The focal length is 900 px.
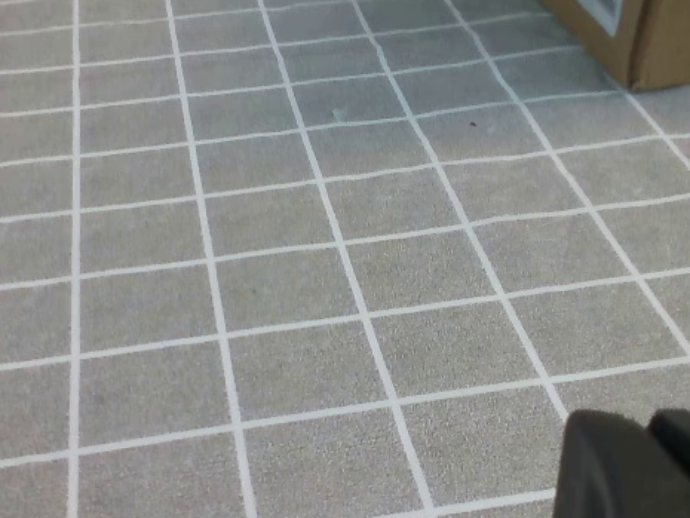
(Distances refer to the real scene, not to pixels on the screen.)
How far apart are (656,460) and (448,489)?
16.2 centimetres

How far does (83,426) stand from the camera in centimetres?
26.7

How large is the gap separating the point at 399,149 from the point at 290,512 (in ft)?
0.596

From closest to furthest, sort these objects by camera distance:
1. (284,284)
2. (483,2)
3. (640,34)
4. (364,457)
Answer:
1. (364,457)
2. (284,284)
3. (640,34)
4. (483,2)

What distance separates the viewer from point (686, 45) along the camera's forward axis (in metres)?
0.397

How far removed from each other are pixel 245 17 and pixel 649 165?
218mm

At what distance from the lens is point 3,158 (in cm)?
37.4

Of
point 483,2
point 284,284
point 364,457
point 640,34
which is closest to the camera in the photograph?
point 364,457

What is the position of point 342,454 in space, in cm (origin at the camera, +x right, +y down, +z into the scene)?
(-0.1, 5.7, 26.1)

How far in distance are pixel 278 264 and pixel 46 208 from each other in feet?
0.322

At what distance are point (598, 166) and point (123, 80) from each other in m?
0.216

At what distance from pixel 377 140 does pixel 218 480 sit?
0.181 metres

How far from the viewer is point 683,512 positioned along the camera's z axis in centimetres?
8.6

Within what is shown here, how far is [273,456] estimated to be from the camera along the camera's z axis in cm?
26.0

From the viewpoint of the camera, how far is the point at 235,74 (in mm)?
427

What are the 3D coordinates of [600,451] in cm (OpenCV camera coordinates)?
(2.8, 2.1, 9.9)

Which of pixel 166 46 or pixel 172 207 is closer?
pixel 172 207

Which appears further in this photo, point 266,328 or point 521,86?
point 521,86

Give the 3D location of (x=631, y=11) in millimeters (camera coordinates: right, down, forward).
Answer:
(119, -103, 393)

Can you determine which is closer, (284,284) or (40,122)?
(284,284)

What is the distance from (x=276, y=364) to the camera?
287mm

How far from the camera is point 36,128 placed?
1.282 ft

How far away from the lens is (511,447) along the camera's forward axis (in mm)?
264
